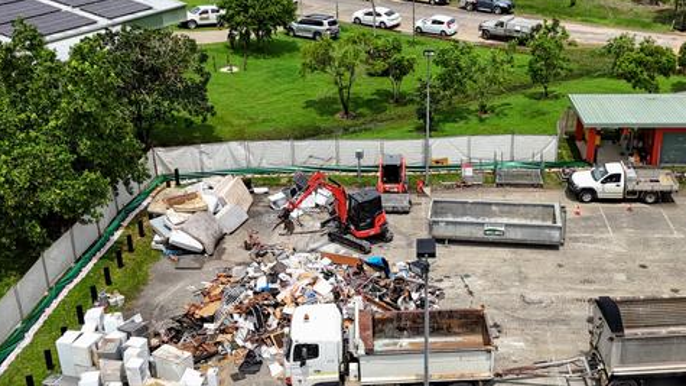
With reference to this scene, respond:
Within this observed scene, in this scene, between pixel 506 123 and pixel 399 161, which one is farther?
pixel 506 123

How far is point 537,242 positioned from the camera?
33906 mm

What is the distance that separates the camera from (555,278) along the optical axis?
3195 centimetres

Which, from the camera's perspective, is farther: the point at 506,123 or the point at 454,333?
the point at 506,123

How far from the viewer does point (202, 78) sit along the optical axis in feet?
145

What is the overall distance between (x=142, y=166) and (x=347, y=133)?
1384 centimetres

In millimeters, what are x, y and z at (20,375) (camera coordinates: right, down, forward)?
(-10686, 6052, 27711)

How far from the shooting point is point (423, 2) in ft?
242

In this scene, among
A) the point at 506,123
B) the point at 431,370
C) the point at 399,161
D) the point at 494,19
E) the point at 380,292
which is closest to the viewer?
the point at 431,370

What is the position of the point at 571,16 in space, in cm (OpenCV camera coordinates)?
(1980, -1530, 6931)

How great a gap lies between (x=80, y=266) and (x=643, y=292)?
73.6ft

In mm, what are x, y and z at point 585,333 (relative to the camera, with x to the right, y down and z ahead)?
(8638, 4992, 28442)

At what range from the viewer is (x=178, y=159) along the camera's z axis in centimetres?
4168

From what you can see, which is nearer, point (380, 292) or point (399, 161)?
point (380, 292)

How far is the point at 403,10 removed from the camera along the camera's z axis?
234 ft

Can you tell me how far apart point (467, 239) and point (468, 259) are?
1270 mm

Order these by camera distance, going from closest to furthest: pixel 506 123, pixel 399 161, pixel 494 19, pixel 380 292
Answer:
pixel 380 292, pixel 399 161, pixel 506 123, pixel 494 19

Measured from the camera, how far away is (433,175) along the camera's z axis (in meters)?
41.2

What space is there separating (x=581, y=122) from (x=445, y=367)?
902 inches

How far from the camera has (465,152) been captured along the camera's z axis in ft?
136

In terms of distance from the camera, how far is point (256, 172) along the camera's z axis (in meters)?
42.0

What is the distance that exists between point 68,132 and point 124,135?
252 cm

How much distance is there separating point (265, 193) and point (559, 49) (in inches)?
826
